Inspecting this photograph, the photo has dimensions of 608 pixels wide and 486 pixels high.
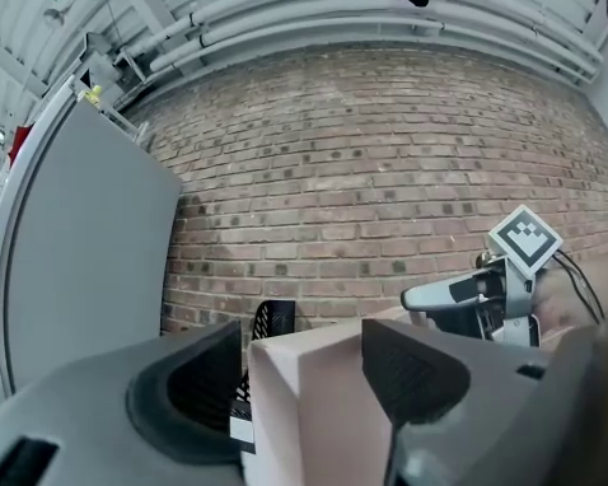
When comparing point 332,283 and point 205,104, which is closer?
point 332,283

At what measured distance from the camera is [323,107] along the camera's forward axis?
0.722 metres

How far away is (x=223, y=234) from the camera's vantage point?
671mm

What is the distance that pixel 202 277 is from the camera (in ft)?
2.127

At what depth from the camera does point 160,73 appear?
877 mm

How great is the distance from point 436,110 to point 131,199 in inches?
47.70

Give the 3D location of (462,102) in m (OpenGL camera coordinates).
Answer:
(0.751, 0.644, -0.613)

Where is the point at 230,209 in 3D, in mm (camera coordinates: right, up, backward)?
(-276, 126, -688)

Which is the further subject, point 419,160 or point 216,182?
point 216,182

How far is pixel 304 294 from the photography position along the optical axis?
57.6cm

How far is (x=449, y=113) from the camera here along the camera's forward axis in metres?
0.613

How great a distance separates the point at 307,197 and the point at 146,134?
4.153 ft

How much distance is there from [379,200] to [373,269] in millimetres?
224

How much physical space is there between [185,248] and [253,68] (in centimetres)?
114.8

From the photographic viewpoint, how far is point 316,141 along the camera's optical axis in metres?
0.687

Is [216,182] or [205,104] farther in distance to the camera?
[205,104]

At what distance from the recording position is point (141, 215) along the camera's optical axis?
504mm
